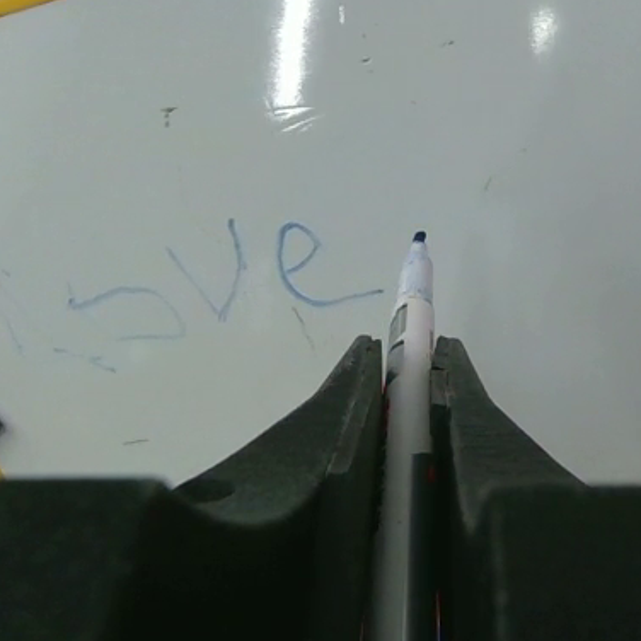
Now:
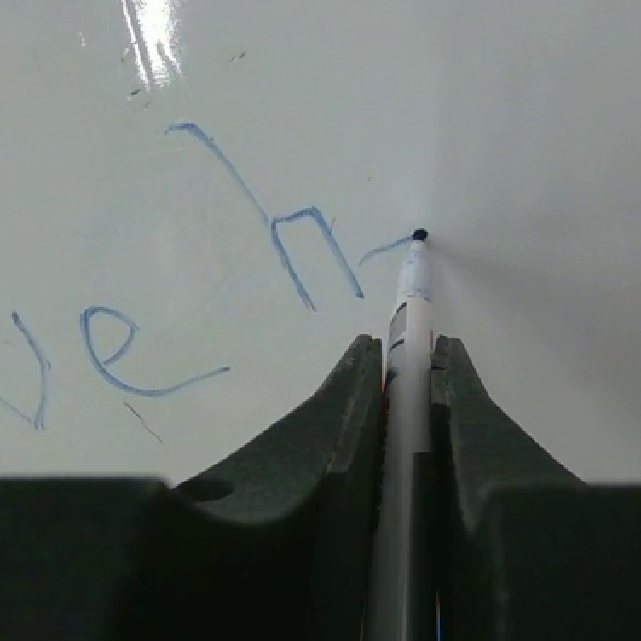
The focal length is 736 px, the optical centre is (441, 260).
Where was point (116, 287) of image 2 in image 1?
[316, 198]
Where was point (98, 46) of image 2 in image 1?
[347, 14]
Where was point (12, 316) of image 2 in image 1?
[231, 215]
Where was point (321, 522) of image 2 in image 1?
on the gripper
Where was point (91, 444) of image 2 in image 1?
[262, 333]
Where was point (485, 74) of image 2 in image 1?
[620, 59]
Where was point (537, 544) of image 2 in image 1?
on the gripper
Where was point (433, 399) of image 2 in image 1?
on the gripper
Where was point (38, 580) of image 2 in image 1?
on the gripper
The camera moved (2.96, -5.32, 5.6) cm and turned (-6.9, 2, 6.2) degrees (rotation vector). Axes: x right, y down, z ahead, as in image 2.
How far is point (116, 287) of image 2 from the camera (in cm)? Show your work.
Same point in image 1: (316, 198)
Lens distortion: small
With the camera's turn undone = (316, 198) rotated by (6.9, -2, -6.2) degrees = (276, 123)
Parallax in y = 123 - 287 = -164 px
Pixels from centre = 123 - 260 = -137 px
Depth = (focal length · move down - pixels from centre · move ahead) / parallax = (736 · (-5.32) - (-137) · 5.6) / (-164) = (-3915.52 - (-767.2)) / (-164) = -3148.32 / (-164) = 19.2 cm
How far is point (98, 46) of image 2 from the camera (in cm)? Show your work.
Same point in image 1: (347, 14)
Lens distortion: small
With the camera's turn undone = (347, 14) rotated by (6.9, -2, -6.2) degrees = (283, -77)
Parallax in x = 283 - 98 = 185 px
Pixels from centre = 283 - 441 = -158 px
Depth = (focal length · move right - pixels from centre · move ahead) / parallax = (736 · 2.96 - (-158) · 5.6) / 185 = (2178.56 - (-884.8)) / 185 = 3063.36 / 185 = 16.6 cm
